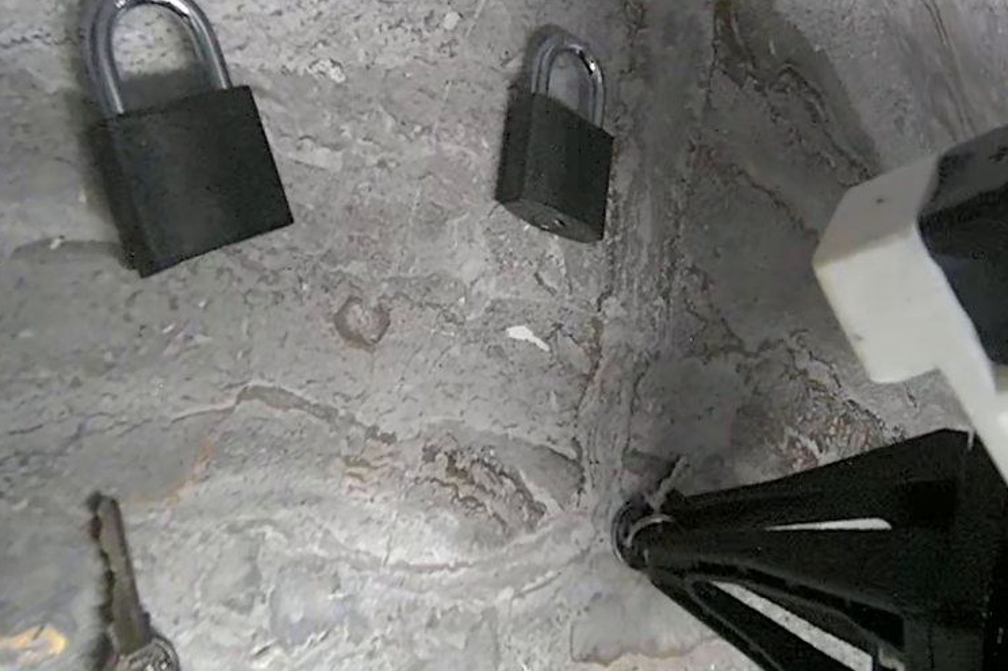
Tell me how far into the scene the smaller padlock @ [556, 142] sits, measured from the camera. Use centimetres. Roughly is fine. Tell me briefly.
24cm or so.
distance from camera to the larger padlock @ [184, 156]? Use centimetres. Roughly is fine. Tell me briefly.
That's 17cm.
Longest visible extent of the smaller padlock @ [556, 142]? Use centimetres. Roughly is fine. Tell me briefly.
Around 5cm long.
